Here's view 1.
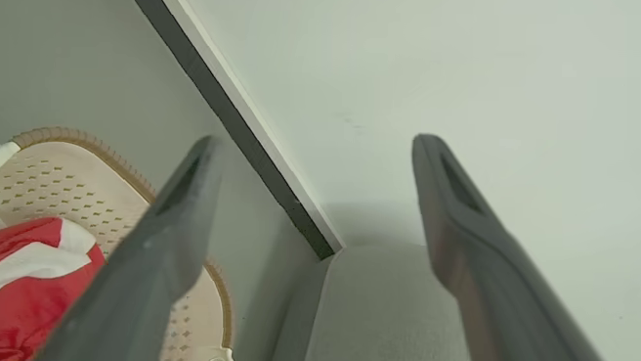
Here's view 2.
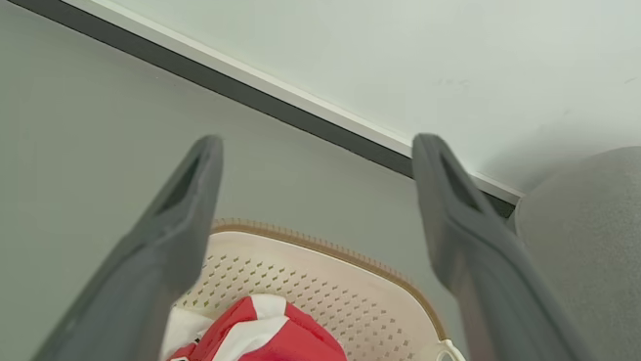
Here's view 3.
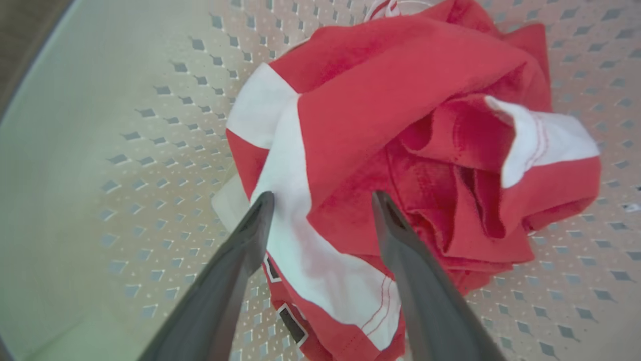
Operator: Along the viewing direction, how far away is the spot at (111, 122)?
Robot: The spot at (111, 122) sits about 110 millimeters away.
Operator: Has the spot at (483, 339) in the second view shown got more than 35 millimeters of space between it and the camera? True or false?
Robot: true
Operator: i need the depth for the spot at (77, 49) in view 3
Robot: I'd estimate 83 millimeters.
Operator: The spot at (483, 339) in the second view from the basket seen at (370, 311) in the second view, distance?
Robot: My estimate is 488 millimeters.
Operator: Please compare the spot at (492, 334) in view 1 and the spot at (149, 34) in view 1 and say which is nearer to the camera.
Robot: the spot at (492, 334) in view 1
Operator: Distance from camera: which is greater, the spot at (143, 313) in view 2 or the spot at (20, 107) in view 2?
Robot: Probably the spot at (20, 107) in view 2.
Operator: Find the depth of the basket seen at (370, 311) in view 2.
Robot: About 545 millimeters.
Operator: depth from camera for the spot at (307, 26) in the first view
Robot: Maybe 627 millimeters.
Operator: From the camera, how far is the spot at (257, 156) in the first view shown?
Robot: The camera is 808 millimeters from the spot at (257, 156) in the first view shown.
